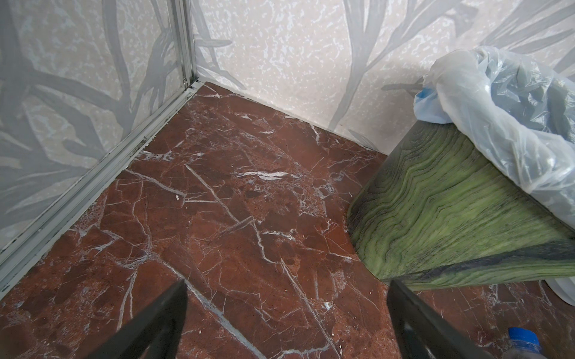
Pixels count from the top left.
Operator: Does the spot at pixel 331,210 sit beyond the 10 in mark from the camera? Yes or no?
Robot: Yes
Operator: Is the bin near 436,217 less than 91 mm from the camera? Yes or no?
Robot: No
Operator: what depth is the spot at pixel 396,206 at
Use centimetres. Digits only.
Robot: 25.8
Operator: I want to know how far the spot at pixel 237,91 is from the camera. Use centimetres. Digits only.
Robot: 51.8
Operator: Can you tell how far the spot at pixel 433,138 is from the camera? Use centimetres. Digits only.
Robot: 21.0
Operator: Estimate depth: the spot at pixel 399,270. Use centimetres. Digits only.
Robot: 28.7
